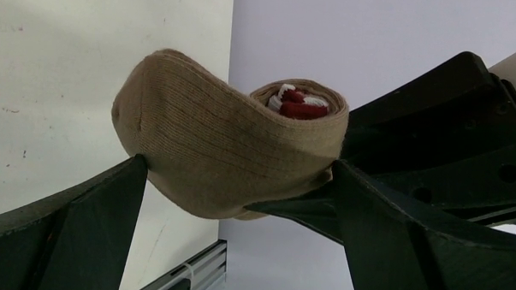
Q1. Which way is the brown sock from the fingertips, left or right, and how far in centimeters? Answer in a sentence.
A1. Taken left-right from the claw, the brown sock is located 0.5 centimetres left.

